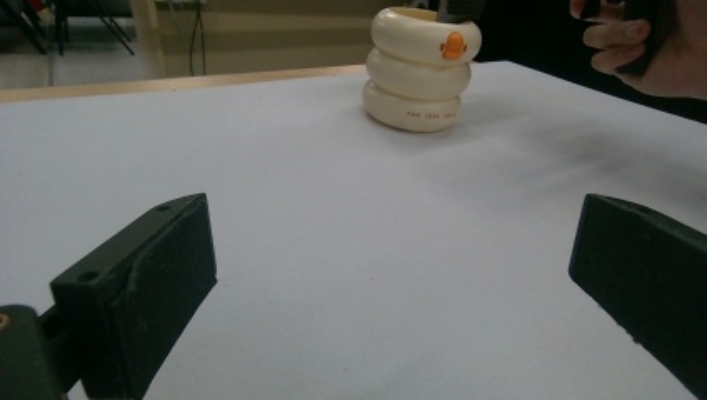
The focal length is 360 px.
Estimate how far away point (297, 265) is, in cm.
19.5
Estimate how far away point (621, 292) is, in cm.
8.0
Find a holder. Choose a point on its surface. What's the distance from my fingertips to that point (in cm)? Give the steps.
Where the fingertips would meet: pixel (386, 206), depth ≈ 11.2 cm
Holder: pixel (422, 70), depth ≈ 32.1 cm
Ahead = object depth − fingertip depth = 32.1 − 11.2 = 20.9 cm
Right of the fingertips ≈ 5.1 cm
Down from the fingertips ≈ -11.7 cm
Distance = √(ahead² + right² + down²) = √(20.9² + 5.1² + (-11.7)²) = 24.5 cm
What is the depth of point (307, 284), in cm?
18.5
